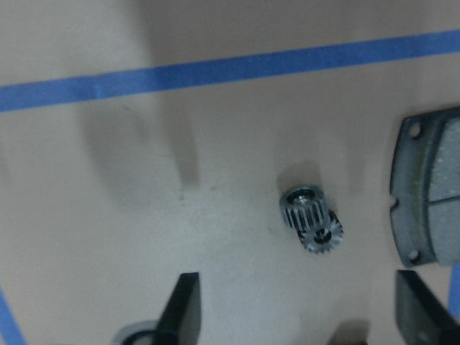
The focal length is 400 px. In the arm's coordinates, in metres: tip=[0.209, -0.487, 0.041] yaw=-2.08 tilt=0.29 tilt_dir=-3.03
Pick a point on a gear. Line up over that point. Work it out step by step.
Gear: at (321, 239)
Going straight down, the gripper lands at: (276, 230)
Error right in the image ≈ 0.021 m
Error up in the image ≈ -0.003 m
Image right, in the arm's axes = (cos(yaw), sin(yaw)) = (cos(-2.08), sin(-2.08)) = (-0.487, -0.873)
Image up, in the arm's axes = (-sin(yaw), cos(yaw)) = (0.873, -0.487)
Move = error right × image right + error up × image up = 0.021 × (-0.487, -0.873) + (-0.003) × (0.873, -0.487) = (-0.013, -0.017) m
New position = tip + move = (0.209, -0.487) + (-0.013, -0.017) = (0.196, -0.504) m
Length of the move = √((-0.013)² + (-0.017)²) = 0.021 m
Lined up to begin with (within 0.02 m)? 0.021 ≥ 0.02, so no
